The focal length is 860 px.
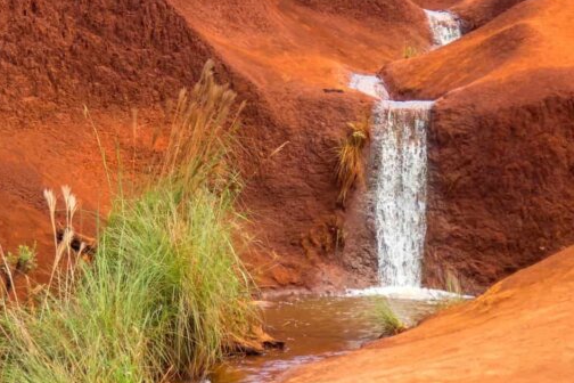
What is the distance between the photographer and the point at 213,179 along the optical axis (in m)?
8.96

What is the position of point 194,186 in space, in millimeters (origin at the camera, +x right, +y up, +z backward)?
(-657, 43, -6320)

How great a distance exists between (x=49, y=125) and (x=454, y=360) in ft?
19.7

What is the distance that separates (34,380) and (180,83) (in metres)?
5.72

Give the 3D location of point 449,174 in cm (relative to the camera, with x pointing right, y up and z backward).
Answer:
(188, 19, -986)

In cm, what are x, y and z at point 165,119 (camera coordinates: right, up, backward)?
(-134, 82, -982)

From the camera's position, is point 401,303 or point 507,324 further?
point 401,303

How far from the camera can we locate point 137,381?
5245mm

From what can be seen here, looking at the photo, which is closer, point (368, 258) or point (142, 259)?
point (142, 259)

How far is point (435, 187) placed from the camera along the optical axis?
32.5 feet

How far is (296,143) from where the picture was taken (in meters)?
10.0

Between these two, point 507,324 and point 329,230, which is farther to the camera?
point 329,230

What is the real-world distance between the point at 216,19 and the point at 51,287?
5.53 metres

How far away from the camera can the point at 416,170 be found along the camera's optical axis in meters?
9.98

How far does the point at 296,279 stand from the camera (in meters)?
9.38

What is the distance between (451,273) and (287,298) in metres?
1.89

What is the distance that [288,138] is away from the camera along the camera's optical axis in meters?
10.0

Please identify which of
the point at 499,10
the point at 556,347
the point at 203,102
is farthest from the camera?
the point at 499,10

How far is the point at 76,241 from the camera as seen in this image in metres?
6.98

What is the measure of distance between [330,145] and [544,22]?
13.3 feet

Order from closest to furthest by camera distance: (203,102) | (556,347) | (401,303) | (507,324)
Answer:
(556,347)
(507,324)
(203,102)
(401,303)

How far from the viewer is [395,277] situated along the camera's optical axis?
31.8 ft

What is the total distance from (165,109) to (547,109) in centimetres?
435
